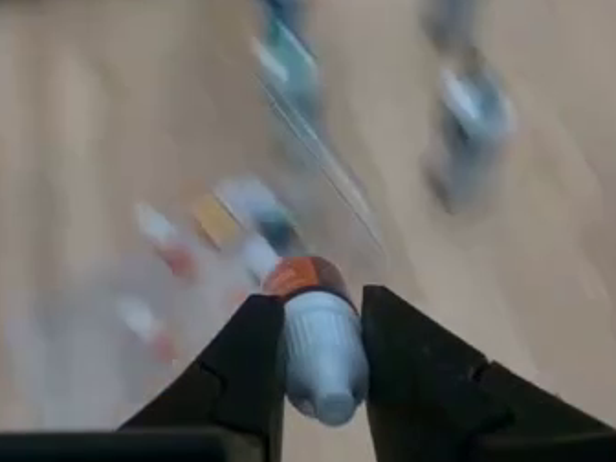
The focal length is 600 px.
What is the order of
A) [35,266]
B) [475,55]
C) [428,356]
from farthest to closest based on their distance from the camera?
1. [475,55]
2. [35,266]
3. [428,356]

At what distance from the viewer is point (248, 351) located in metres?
0.08

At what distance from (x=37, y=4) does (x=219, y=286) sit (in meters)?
0.35

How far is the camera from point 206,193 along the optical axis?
43.0 cm

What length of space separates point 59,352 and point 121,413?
0.199ft

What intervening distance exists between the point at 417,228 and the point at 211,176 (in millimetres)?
152

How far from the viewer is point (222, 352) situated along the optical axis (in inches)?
3.02

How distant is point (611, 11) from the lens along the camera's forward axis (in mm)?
487

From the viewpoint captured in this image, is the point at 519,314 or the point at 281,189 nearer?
the point at 519,314

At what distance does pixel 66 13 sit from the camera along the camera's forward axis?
531 mm

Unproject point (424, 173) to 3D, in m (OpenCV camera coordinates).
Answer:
(0.081, -0.041, 0.428)

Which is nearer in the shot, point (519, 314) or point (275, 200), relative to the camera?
point (519, 314)

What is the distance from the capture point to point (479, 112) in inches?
13.27

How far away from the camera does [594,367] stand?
0.36 meters

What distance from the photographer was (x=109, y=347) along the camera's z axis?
37.9 cm

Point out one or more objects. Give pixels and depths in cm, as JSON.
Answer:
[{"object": "orange cap", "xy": [303, 275], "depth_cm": 11.5}, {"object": "whitish food coloring bottle", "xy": [316, 367], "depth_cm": 9.0}]

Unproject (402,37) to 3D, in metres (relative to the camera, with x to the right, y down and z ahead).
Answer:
(0.077, -0.159, 0.489)
